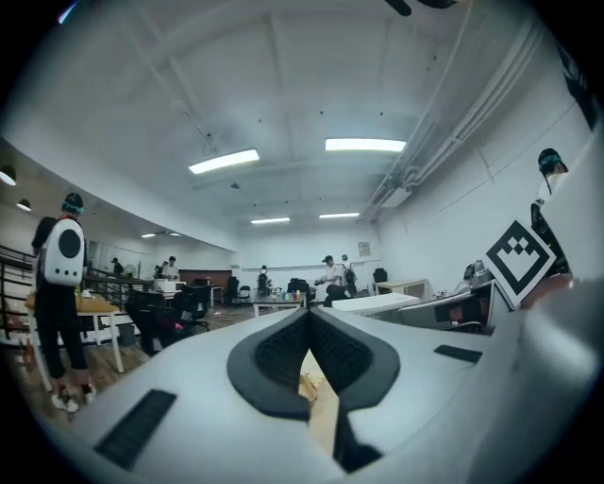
### Give me the range from the camera to point <179, 176>. I need it in metres. Return JSON.
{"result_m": 2.47}

### I wonder if point <293, 231> is further away from the camera than point <365, 113>. Return JSON.
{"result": true}

### Point <277, 249> vs point <391, 204>, which is nearer the lens? Return JSON.
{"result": "point <391, 204>"}

### Along the viewing direction, how far away is point <195, 301>, in metres? Return JSON.
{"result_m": 2.12}

### Tell me the distance from the camera to point <391, 194>. I need it in metres. Return JSON.
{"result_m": 3.11}

